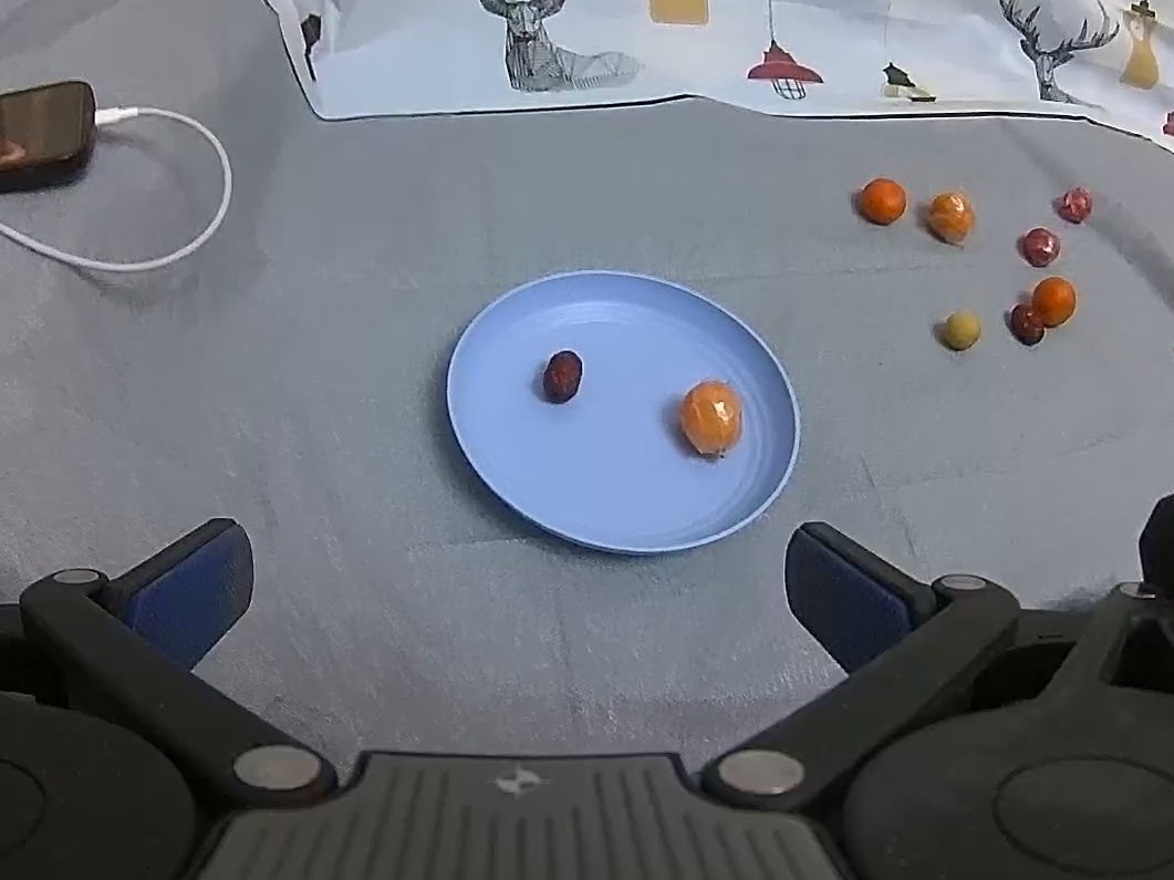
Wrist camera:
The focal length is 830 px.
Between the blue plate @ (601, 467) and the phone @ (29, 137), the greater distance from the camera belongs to the blue plate.
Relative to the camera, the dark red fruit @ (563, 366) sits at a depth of 0.467 m.
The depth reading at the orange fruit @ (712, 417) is 0.440 m.
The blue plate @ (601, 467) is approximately 0.198 m in width.
